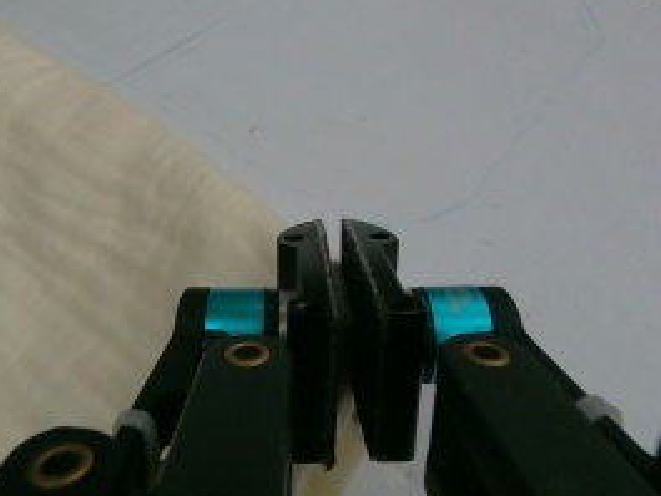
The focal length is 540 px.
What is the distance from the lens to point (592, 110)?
21.1 centimetres

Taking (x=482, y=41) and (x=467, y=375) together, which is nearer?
(x=467, y=375)

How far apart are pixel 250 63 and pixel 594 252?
0.467ft

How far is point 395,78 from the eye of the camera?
216mm

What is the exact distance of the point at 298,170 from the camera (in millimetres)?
182

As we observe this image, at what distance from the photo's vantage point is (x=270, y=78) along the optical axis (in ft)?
0.69

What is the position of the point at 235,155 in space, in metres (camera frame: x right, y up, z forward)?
(-0.033, 0.032, 0.184)

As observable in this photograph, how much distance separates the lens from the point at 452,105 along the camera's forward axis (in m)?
0.21

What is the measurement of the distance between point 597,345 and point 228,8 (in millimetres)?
199

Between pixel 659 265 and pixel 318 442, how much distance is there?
0.13 meters

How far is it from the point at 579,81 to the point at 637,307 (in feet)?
0.34

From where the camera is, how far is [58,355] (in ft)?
0.44

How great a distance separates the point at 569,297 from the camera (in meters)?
0.16

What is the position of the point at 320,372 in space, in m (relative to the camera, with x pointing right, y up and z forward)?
(-0.002, -0.019, 0.082)

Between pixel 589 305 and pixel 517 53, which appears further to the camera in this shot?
pixel 517 53

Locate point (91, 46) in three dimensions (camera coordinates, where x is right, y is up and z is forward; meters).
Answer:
(-0.100, 0.085, 0.217)

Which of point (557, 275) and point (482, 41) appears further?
point (482, 41)

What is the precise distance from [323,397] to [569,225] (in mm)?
123

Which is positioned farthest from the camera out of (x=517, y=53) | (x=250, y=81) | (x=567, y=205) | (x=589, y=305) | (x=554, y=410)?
(x=517, y=53)

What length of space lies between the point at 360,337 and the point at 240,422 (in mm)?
36

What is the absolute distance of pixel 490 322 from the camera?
8.2cm

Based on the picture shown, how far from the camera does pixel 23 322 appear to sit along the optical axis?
139 millimetres

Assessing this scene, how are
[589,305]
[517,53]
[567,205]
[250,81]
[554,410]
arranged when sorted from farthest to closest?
[517,53], [250,81], [567,205], [589,305], [554,410]
